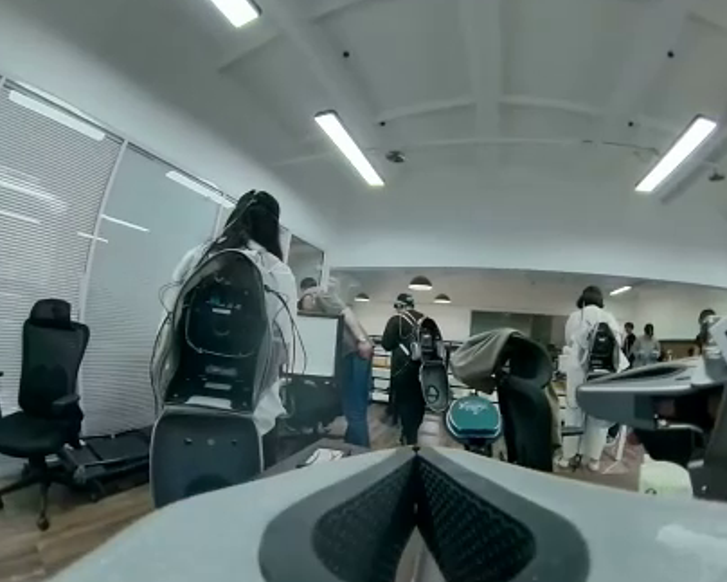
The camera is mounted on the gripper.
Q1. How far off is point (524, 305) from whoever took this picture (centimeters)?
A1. 444.3 cm.

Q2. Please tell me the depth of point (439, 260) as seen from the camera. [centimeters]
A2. 395.0 cm.

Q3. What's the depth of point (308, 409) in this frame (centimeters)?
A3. 204.8 cm.

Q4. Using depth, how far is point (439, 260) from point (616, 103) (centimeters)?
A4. 305.9 cm.

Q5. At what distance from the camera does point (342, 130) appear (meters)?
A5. 2.318 m.

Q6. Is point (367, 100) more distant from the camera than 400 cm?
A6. No.

